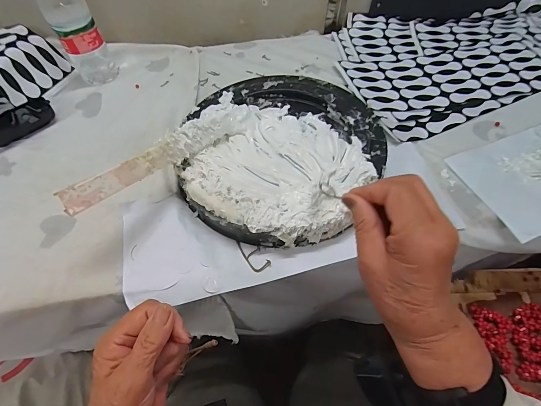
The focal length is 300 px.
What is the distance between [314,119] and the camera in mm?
439

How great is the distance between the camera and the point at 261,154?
40.5 cm

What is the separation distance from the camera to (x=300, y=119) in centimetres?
43.9

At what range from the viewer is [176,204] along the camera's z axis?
0.385m

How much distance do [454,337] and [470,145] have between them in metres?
0.351

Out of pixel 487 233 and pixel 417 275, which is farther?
pixel 487 233

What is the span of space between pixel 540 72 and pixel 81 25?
0.801 m

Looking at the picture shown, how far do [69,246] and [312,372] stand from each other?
44.3cm

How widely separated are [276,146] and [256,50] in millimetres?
293

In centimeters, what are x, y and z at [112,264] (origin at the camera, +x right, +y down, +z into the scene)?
(-18.4, 7.2, 34.8)

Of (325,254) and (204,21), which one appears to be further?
(204,21)

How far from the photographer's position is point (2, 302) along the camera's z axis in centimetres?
32.8

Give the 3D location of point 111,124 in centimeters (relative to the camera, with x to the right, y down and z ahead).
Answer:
(-25.9, -12.9, 48.8)

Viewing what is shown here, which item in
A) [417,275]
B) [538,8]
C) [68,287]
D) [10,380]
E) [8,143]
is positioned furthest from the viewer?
[538,8]

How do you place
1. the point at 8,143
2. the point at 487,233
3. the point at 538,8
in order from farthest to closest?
the point at 538,8 → the point at 8,143 → the point at 487,233

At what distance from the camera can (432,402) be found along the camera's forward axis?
0.722 ft

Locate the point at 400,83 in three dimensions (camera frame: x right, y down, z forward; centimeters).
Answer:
(23.0, -21.1, 53.1)

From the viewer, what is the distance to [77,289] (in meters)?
0.332

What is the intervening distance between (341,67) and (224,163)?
1.007 ft

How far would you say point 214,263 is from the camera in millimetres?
342

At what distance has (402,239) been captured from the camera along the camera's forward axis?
20.2 cm

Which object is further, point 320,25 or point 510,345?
point 320,25
